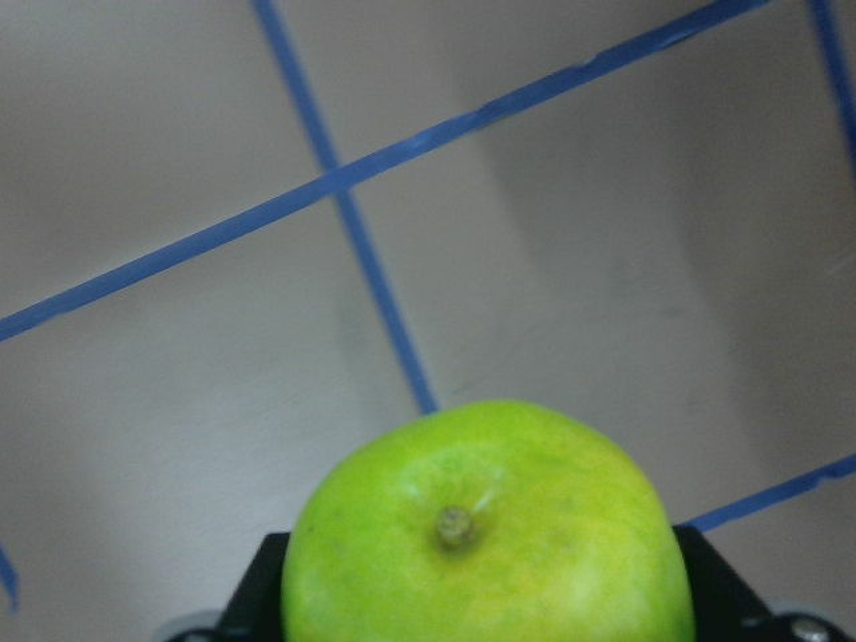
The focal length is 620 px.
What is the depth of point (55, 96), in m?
0.286
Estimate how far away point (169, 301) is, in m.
0.303
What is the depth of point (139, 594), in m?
0.329
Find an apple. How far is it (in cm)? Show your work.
Position in the image: (491, 520)
Opposite edges: (297, 520), (668, 520)
Size in the image = 668 − 297 = 371 px
Physical size ≈ 8.2 cm
Distance = focal length × physical size / size in the image = 620 × 8.2 / 371 = 13.7 cm
